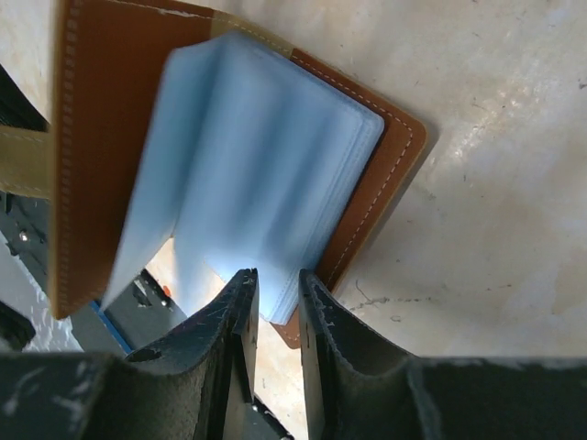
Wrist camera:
(1) camera to the credit cards at (x=263, y=156) distance pls
(in centimetres)
Solution: 14.2
(2) Distance of the brown cover at (x=94, y=110) from the lens? (in centimetres)
Solution: 10.6
(3) What is the depth value of the surface at (x=217, y=209)? (in centimetres)
Solution: 15.9
(4) How far is the surface at (x=197, y=142) from where the picture was taken? (in centimetres)
Solution: 14.9
(5) So is the surface at (x=2, y=345) further from the camera than 7.1 centimetres, would you say?
Solution: Yes.
